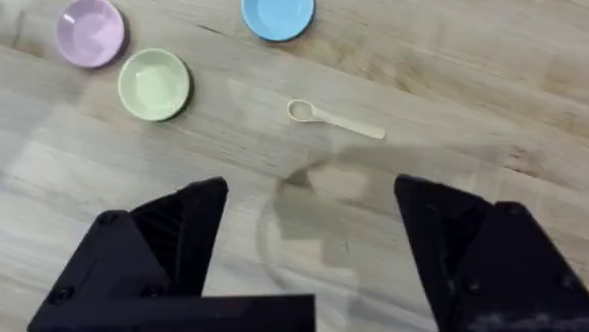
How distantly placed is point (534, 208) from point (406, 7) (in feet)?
0.850

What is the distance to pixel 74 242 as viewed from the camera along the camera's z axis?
0.432m

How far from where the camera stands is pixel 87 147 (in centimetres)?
43.0

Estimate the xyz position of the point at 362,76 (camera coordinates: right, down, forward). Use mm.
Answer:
(75, -98, 405)

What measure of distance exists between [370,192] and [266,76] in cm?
17.3

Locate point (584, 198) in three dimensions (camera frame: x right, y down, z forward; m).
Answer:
(0.311, 0.034, 0.389)

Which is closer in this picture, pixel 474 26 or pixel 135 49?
pixel 474 26

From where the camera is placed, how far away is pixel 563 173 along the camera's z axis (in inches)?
15.36

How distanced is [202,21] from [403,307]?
1.265ft

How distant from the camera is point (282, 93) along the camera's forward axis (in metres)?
0.412

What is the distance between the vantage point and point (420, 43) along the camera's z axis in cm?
40.0

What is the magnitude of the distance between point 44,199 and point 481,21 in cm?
52.7

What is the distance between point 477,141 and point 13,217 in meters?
0.527

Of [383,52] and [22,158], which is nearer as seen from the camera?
[383,52]

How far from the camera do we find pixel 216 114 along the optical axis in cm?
41.8

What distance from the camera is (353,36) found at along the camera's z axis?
406 mm

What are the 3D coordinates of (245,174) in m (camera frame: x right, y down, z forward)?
(-0.054, 0.009, 0.416)

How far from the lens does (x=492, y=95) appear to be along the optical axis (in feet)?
1.295

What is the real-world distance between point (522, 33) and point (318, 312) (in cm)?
37.6

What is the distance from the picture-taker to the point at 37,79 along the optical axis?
0.434 metres
